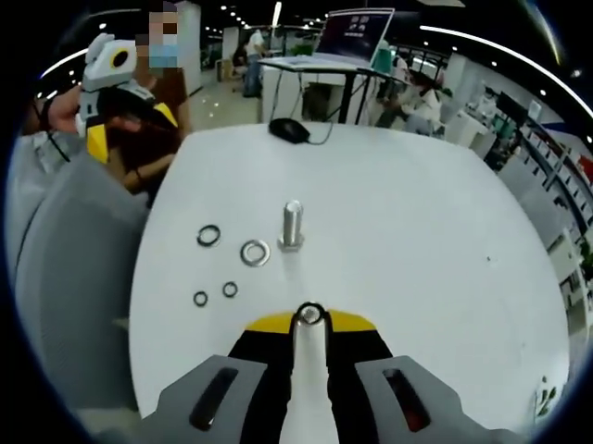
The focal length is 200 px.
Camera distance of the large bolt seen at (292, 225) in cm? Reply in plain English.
The camera is 20.5cm from the large bolt seen at (292, 225).
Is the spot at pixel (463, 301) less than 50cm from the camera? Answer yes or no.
Yes
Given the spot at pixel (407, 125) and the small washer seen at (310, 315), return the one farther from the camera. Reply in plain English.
The spot at pixel (407, 125) lies farther out.
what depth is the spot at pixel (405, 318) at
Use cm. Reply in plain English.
Depth: 19.3cm.
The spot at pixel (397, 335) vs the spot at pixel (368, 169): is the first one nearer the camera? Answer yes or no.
Yes
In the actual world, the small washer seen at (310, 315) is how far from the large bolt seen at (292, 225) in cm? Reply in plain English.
Roughly 10.4cm.
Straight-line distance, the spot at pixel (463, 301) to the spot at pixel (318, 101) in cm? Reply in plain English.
My estimate is 254.4cm.
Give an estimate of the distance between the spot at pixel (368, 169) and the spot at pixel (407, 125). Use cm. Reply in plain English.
Best guess: 183.2cm.
